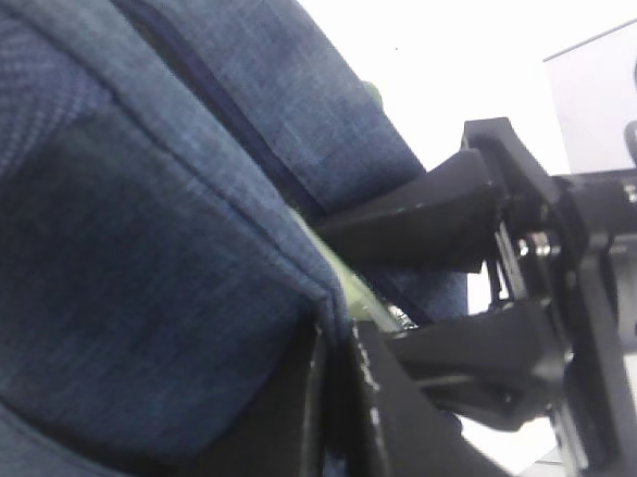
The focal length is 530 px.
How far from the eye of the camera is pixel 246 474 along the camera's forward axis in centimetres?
6.6

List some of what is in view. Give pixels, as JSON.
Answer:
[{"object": "bag", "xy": [142, 249]}]

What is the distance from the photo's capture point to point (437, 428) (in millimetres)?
77

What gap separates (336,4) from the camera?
44.7cm

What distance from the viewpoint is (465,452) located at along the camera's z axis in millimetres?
71

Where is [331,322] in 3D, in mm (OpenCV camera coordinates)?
(3, 17, 109)

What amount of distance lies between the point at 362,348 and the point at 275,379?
19 millimetres

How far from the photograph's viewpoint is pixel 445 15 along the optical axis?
1.812 ft

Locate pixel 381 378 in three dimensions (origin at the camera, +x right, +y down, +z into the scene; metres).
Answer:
(0.011, 0.024, 0.091)

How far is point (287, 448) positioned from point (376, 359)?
30mm

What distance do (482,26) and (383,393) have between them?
1.972 ft

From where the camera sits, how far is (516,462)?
22.75 inches

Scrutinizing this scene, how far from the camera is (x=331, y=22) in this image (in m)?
0.44

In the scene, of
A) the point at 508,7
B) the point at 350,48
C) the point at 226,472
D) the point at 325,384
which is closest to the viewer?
the point at 226,472

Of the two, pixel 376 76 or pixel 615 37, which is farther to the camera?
pixel 615 37

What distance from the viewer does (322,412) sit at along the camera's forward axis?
0.10m

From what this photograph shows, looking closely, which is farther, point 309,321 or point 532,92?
point 532,92

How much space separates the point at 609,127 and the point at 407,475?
887 mm
